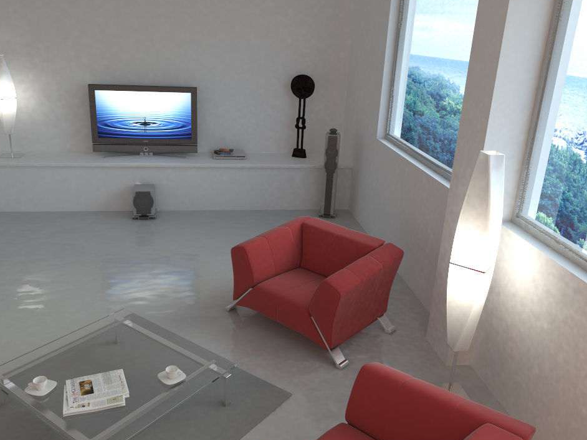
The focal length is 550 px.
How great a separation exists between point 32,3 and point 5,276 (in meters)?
3.52

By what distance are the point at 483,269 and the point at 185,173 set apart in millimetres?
4649

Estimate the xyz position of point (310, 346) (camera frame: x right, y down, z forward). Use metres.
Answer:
(0.13, 1.02, 4.46)

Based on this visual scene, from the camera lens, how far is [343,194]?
25.1ft

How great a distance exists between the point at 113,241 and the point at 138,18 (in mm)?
2911

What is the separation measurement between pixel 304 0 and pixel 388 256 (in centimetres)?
426

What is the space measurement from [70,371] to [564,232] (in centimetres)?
322

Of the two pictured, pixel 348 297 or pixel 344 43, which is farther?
pixel 344 43

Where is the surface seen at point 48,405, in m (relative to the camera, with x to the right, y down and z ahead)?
(-1.43, 1.08, 3.21)

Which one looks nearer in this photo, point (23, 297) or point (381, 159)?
point (23, 297)

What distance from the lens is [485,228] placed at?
338 centimetres

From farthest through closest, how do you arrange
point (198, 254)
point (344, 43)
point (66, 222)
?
point (344, 43)
point (66, 222)
point (198, 254)

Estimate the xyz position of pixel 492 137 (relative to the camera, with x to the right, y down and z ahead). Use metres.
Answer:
(1.33, -0.55, 3.70)

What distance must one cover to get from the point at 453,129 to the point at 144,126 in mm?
4145

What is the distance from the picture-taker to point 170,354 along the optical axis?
3.76 m

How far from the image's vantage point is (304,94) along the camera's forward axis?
745 cm

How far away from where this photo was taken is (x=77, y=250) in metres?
5.98

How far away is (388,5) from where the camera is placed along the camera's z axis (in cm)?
608

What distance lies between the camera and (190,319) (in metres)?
4.76

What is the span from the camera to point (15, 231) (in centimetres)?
638

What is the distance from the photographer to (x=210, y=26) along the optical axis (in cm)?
718

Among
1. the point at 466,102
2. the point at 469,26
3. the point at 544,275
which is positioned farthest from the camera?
the point at 469,26

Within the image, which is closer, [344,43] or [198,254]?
[198,254]
